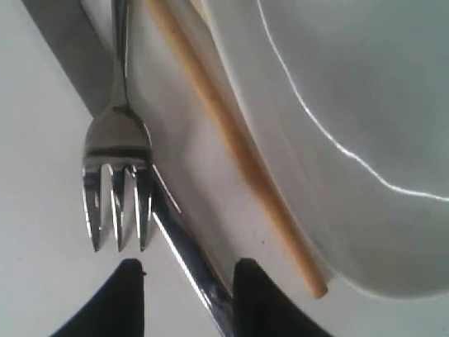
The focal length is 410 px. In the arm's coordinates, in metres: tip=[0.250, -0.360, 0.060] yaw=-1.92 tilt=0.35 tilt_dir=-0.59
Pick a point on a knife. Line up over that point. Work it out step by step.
Knife: pixel (183, 235)
Going straight down, the gripper lands at: (181, 265)
Offset right in the image ≈ 0.001 m
Offset up in the image ≈ 0.011 m
Image right, in the arm's axes = (cos(yaw), sin(yaw)) = (cos(-1.92), sin(-1.92)) = (-0.342, -0.940)
Image up, in the arm's axes = (-sin(yaw), cos(yaw)) = (0.940, -0.342)
Move = offset right × image right + offset up × image up = 0.001 × (-0.342, -0.940) + 0.011 × (0.940, -0.342) = (0.010, -0.005) m
Goal = tip + move = (0.250, -0.360) + (0.010, -0.005) = (0.260, -0.365) m
Distance to move = √(0.010² + (-0.005)²) = 0.011 m
Already lined up (within 0.02 m)? 0.011 < 0.02, so yes
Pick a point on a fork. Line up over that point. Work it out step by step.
Fork: pixel (117, 158)
Going straight down, the gripper lands at: (181, 265)
Offset right in the image ≈ -0.023 m
Offset up in the image ≈ 0.039 m
Image right, in the arm's axes = (cos(yaw), sin(yaw)) = (cos(-1.92), sin(-1.92)) = (-0.342, -0.940)
Image up, in the arm's axes = (-sin(yaw), cos(yaw)) = (0.940, -0.342)
Move = offset right × image right + offset up × image up = -0.023 × (-0.342, -0.940) + 0.039 × (0.940, -0.342) = (0.045, 0.008) m
Goal = tip + move = (0.250, -0.360) + (0.045, 0.008) = (0.295, -0.352) m
Distance to move = √(0.045² + 0.008²) = 0.046 m
Already lined up (within 0.02 m)? 0.046 ≥ 0.02, so no
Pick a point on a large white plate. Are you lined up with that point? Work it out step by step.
Large white plate: pixel (350, 116)
Going straight down, the gripper lands at: (181, 265)
Offset right in the image ≈ 0.064 m
Offset up in the image ≈ 0.055 m
Image right, in the arm's axes = (cos(yaw), sin(yaw)) = (cos(-1.92), sin(-1.92)) = (-0.342, -0.940)
Image up, in the arm's axes = (-sin(yaw), cos(yaw)) = (0.940, -0.342)
Move = offset right × image right + offset up × image up = 0.064 × (-0.342, -0.940) + 0.055 × (0.940, -0.342) = (0.030, -0.079) m
Goal = tip + move = (0.250, -0.360) + (0.030, -0.079) = (0.280, -0.439) m
Distance to move = √(0.030² + (-0.079)²) = 0.085 m
Lined up (within 0.02 m)? 0.085 ≥ 0.02, so no
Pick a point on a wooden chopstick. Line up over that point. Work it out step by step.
Wooden chopstick: pixel (238, 144)
Going straight down, the gripper lands at: (181, 265)
Offset right in the image ≈ 0.021 m
Offset up in the image ≈ 0.044 m
Image right, in the arm's axes = (cos(yaw), sin(yaw)) = (cos(-1.92), sin(-1.92)) = (-0.342, -0.940)
Image up, in the arm's axes = (-sin(yaw), cos(yaw)) = (0.940, -0.342)
Move = offset right × image right + offset up × image up = 0.021 × (-0.342, -0.940) + 0.044 × (0.940, -0.342) = (0.034, -0.035) m
Goal = tip + move = (0.250, -0.360) + (0.034, -0.035) = (0.284, -0.395) m
Distance to move = √(0.034² + (-0.035)²) = 0.049 m
Already lined up (within 0.02 m)? 0.049 ≥ 0.02, so no
